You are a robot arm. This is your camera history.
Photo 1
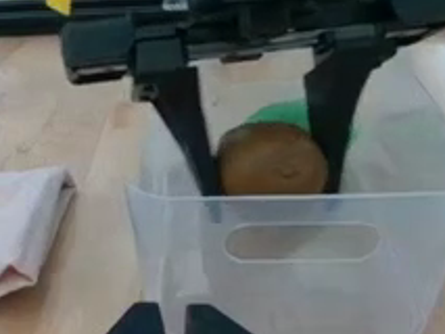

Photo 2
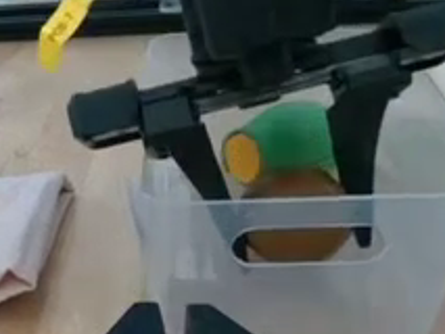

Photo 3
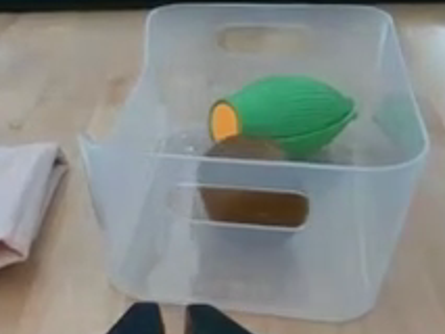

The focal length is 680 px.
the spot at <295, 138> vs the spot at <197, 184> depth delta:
11.9 centimetres
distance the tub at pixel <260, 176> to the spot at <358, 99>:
18.4 centimetres
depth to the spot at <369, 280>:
28.5 centimetres
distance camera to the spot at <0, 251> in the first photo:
31.4 centimetres
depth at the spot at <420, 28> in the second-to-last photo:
30.6 centimetres
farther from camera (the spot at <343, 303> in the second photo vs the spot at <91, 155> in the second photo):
the spot at <91, 155> in the second photo
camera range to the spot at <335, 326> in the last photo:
29.6 centimetres
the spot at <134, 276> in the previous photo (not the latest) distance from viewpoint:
34.2 centimetres
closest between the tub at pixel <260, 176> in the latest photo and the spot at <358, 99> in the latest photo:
the tub at pixel <260, 176> in the latest photo
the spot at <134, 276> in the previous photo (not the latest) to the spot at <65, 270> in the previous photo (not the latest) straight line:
3.7 centimetres
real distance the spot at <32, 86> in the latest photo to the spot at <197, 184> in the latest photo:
30.0 centimetres
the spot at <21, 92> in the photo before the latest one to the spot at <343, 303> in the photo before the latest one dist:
37.6 centimetres
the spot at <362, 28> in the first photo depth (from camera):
31.8 centimetres
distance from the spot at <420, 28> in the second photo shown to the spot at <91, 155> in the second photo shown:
23.9 centimetres
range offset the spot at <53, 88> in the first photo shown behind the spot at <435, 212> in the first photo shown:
30.7 centimetres
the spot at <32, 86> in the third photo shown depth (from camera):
52.0 centimetres
